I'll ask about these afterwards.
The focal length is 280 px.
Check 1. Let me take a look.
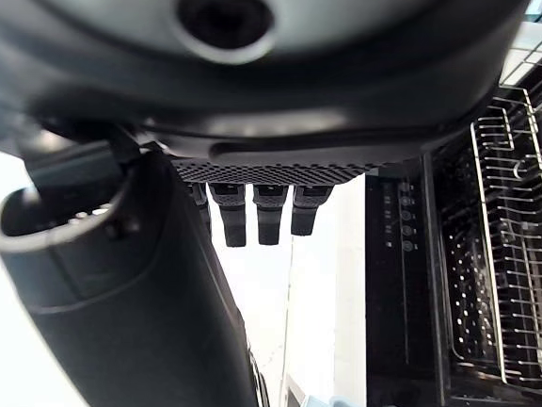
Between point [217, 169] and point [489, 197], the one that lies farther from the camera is point [489, 197].
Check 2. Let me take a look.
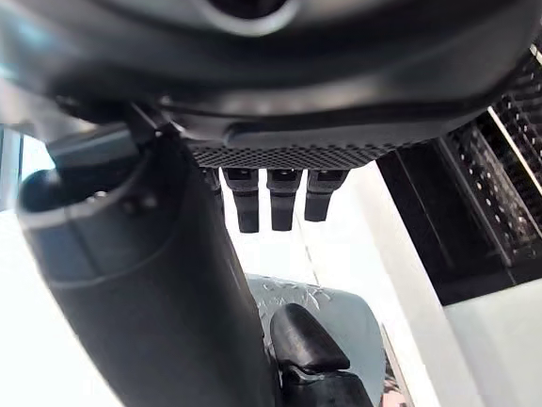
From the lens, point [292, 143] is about 0.06 m away.
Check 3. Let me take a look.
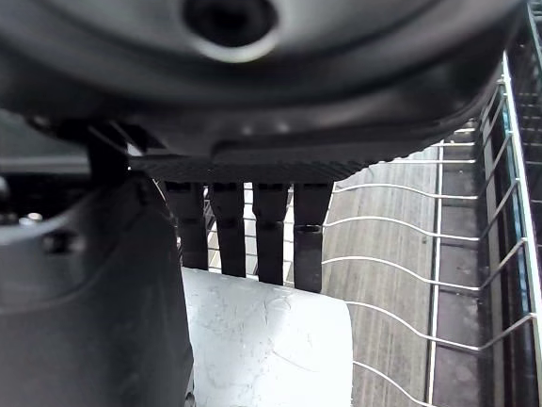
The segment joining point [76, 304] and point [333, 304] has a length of 0.09 m.
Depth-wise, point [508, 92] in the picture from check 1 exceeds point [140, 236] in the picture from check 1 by 0.48 m.
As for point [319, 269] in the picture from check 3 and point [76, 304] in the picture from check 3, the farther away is point [319, 269] in the picture from check 3.
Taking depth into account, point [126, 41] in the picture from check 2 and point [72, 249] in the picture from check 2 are 0.03 m apart.
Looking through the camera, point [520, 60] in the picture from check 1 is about 0.53 m away.
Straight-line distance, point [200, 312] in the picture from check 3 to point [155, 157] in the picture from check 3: 0.06 m.
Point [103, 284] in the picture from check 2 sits 0.05 m from the camera.
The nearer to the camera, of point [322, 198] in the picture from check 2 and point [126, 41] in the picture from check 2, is point [126, 41] in the picture from check 2.
